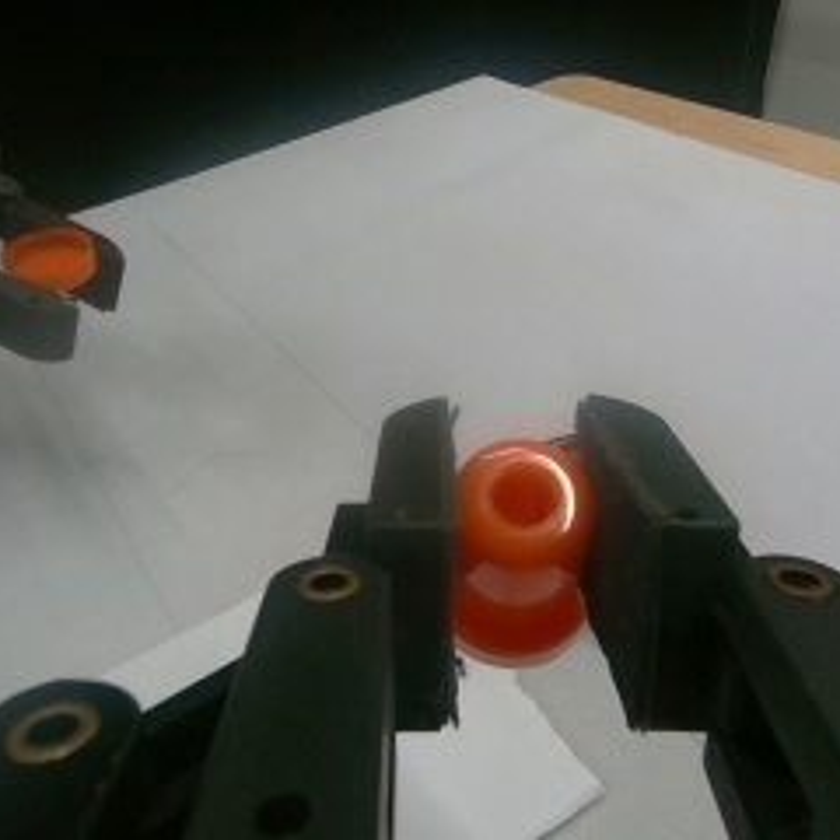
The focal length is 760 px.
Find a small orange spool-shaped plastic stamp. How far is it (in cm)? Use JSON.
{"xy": [526, 502], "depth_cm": 9.4}
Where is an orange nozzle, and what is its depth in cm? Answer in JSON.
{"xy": [50, 253], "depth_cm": 23.9}
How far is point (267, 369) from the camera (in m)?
0.324
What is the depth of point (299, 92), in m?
0.731
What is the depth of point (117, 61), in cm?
61.4
